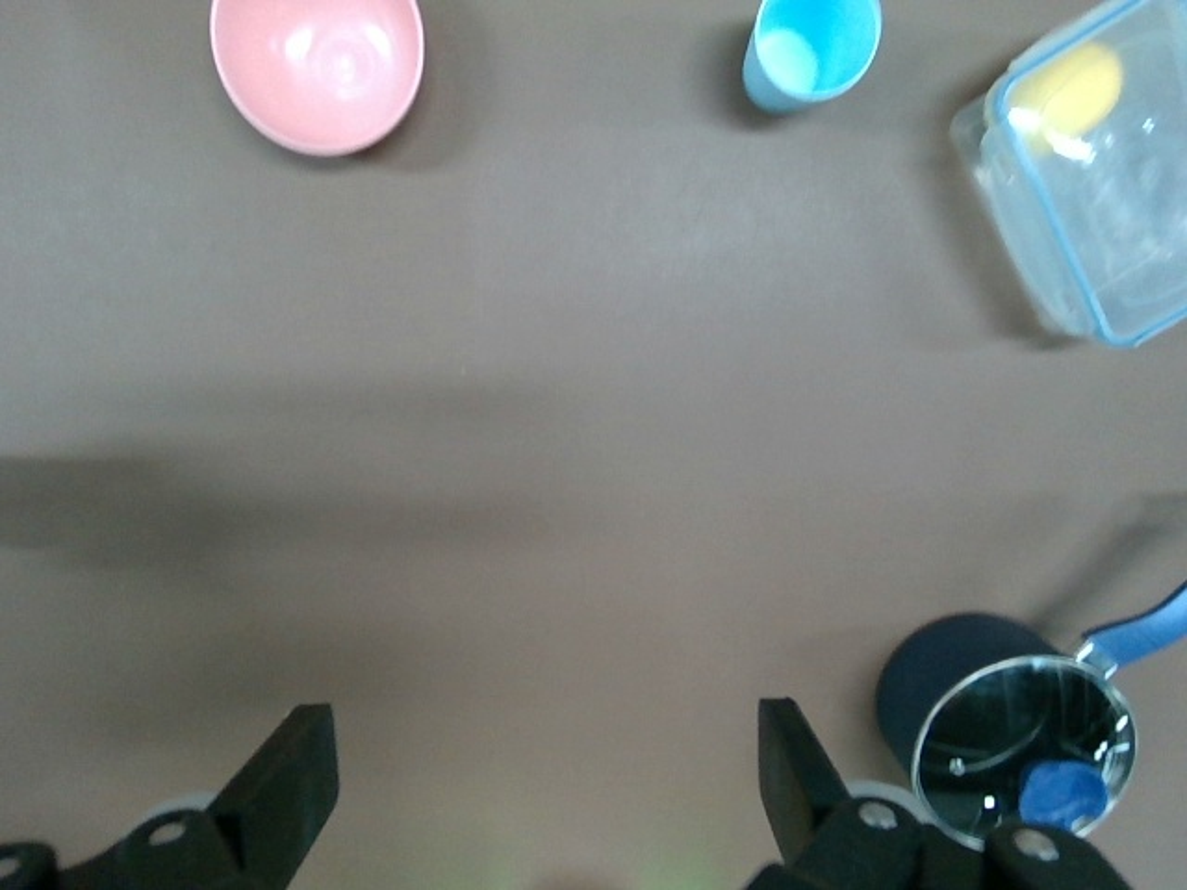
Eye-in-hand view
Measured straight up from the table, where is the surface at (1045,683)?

0.076 metres

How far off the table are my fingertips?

0.407 metres

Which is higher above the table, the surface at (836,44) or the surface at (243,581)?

the surface at (836,44)

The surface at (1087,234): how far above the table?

0.049 metres

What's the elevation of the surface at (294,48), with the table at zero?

0.018 metres

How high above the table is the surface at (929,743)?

0.077 metres

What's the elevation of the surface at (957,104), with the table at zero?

0.000 metres

